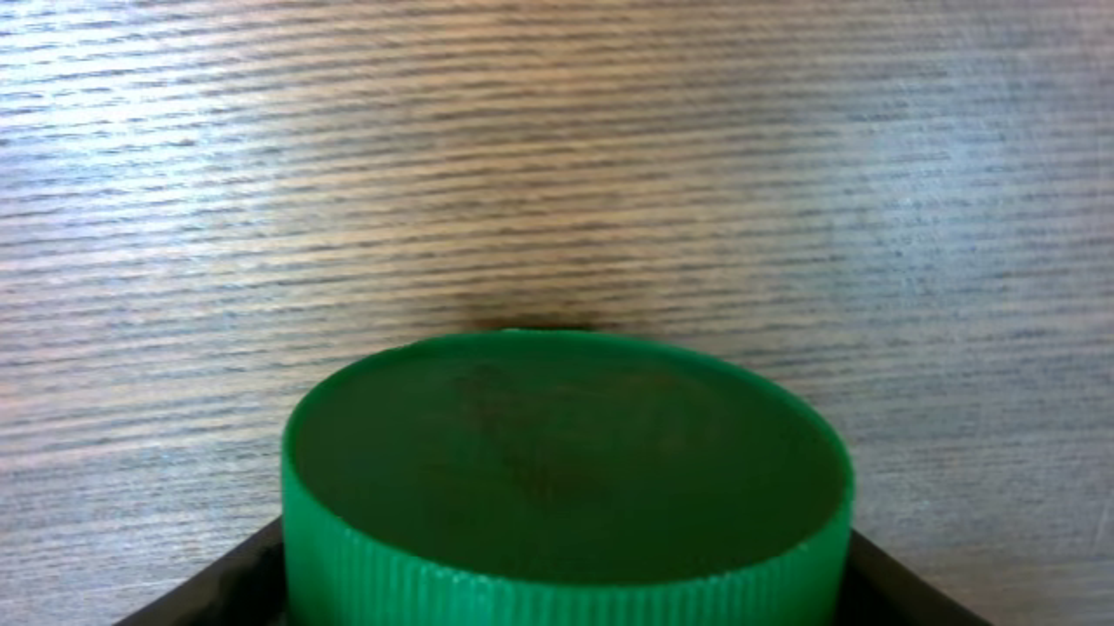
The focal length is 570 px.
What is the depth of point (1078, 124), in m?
0.107
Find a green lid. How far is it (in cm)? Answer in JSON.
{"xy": [547, 477], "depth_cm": 6.7}
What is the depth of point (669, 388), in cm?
9.2
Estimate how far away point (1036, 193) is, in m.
0.110
